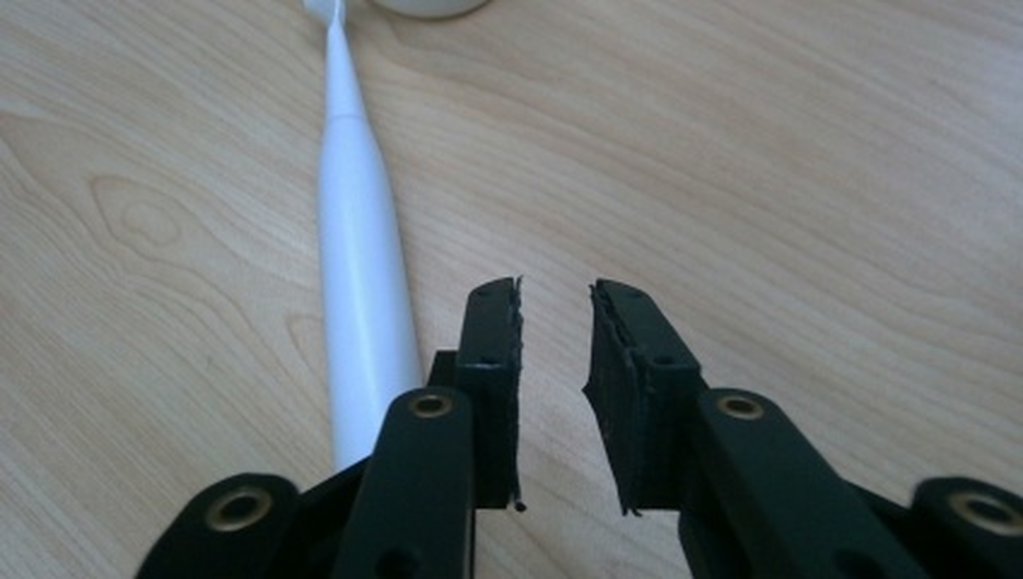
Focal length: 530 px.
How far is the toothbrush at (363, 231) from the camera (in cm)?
15.8
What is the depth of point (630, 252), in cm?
17.6
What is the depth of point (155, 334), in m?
0.163
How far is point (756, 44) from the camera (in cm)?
22.0
